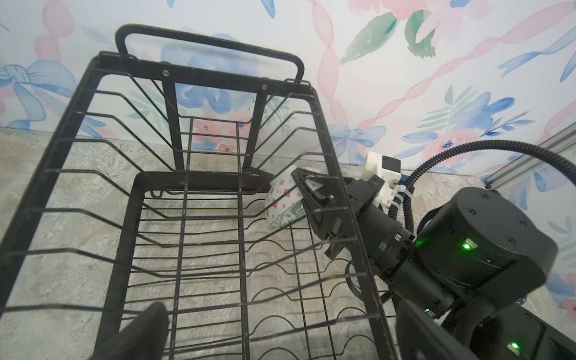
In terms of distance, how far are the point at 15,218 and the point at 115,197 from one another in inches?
11.47

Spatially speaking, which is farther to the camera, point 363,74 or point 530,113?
point 530,113

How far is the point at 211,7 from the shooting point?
0.985ft

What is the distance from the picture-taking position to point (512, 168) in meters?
0.661

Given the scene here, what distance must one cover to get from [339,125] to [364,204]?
284 mm

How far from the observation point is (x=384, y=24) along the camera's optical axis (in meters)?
0.344

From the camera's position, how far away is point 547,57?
0.414 meters

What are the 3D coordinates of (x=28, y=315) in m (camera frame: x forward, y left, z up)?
(0.280, 0.319, -0.155)

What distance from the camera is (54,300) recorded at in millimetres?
294

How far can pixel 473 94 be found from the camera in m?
0.464

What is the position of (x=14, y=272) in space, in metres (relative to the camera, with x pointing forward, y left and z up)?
(0.118, 0.141, -0.045)

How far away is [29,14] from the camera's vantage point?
0.281 metres

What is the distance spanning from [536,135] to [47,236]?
3.251ft

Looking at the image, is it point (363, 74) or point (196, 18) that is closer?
point (196, 18)

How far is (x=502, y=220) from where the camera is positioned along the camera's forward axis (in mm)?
177

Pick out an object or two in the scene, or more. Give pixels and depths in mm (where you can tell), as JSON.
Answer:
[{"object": "cable", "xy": [534, 152]}, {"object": "grey-green patterned bowl", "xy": [283, 203], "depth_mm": 306}]

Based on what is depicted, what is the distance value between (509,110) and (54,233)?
0.850 meters

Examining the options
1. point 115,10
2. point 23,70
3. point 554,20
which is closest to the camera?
point 115,10
